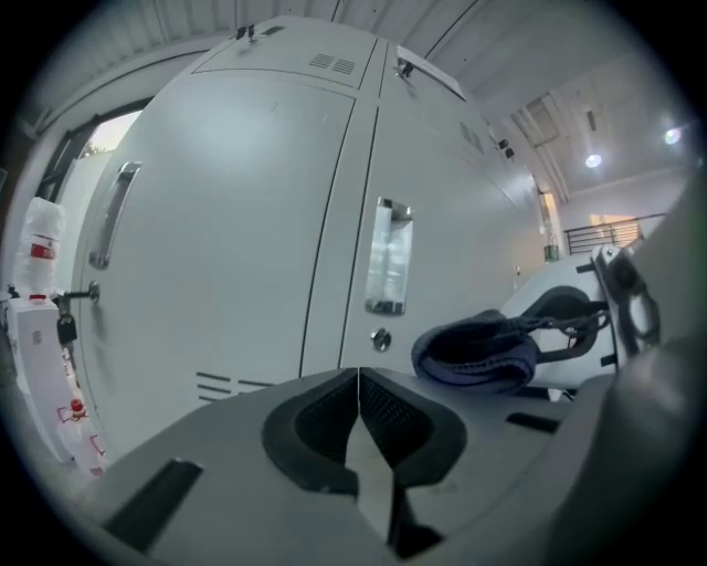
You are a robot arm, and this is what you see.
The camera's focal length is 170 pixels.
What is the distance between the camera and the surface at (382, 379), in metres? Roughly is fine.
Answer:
0.09 metres
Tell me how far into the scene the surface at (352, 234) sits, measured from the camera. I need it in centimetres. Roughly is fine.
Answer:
14 centimetres
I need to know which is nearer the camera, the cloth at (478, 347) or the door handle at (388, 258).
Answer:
The cloth
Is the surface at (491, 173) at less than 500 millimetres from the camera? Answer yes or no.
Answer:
Yes
